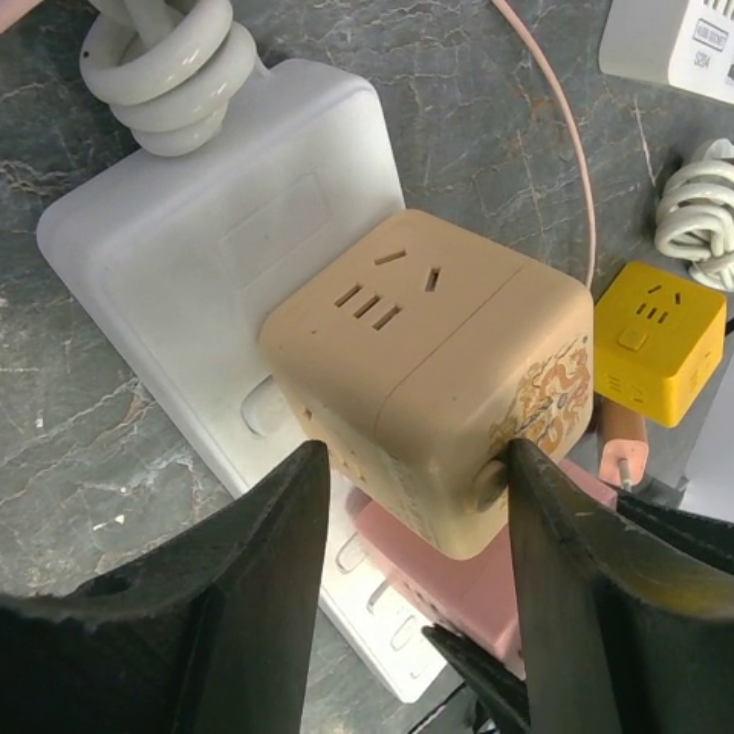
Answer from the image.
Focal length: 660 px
Prompt: To tap the yellow cube @ (659, 340) on the edge farthest from the gripper, which edge should the gripper aim for, right or left as seen by the camera?
Response: Right.

Prompt: Coming at the yellow cube @ (659, 340) from the side opposite the beige cube plug: is that the left or right in the camera image?
Response: Right.

Prompt: If they were exactly equal in size, which would fill less of the frame: the yellow cube @ (659, 340) or the beige cube plug?
Response: The yellow cube.

Prompt: If the only one of the yellow cube @ (659, 340) and the beige cube plug left unmoved is the one nearest the lens, is the beige cube plug left unmoved?
Response: Yes.

